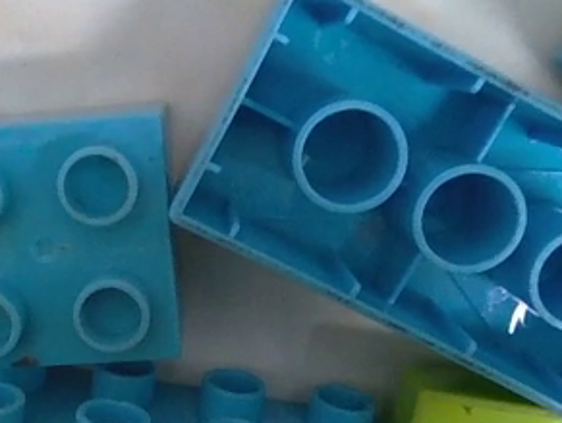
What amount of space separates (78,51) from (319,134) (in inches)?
1.43

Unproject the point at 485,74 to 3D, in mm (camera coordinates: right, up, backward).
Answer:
(22, 15, -89)

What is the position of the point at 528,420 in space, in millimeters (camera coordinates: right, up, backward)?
(35, -30, -113)

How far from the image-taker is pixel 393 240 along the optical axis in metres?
0.104

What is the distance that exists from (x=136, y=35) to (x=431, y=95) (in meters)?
0.041

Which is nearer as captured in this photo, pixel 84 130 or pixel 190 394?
pixel 84 130

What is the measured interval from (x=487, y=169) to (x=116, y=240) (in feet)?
0.145

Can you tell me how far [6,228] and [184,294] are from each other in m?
0.033

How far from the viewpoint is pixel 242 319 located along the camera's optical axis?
0.380 ft

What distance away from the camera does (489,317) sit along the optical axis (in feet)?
0.365

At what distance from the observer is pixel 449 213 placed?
0.336ft

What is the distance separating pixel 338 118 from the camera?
9.6 centimetres

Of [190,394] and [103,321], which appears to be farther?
[190,394]

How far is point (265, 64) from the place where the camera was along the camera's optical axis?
3.97 inches

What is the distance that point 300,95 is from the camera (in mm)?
101

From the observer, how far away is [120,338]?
92mm

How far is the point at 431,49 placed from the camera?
0.087 meters

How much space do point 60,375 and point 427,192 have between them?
57 millimetres

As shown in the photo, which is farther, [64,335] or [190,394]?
[190,394]

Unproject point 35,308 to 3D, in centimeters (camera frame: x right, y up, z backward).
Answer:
(-3.1, -1.2, -9.2)

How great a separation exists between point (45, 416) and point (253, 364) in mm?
34
